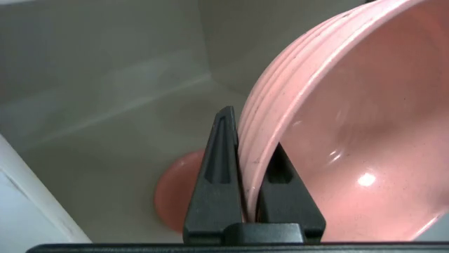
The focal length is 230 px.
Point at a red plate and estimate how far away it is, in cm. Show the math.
Location: (178, 200)
Endpoints: (165, 223), (184, 156)
Size in the image = sqrt((184 - 165)^2 + (223 - 156)^2) = 70 px
Real size ≈ 11.5 cm
Depth = focal length * real size / size in the image = 230 * 11.5 / 70 = 37.8 cm
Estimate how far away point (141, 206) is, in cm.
36.0
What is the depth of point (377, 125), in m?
0.157
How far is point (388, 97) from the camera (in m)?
0.148
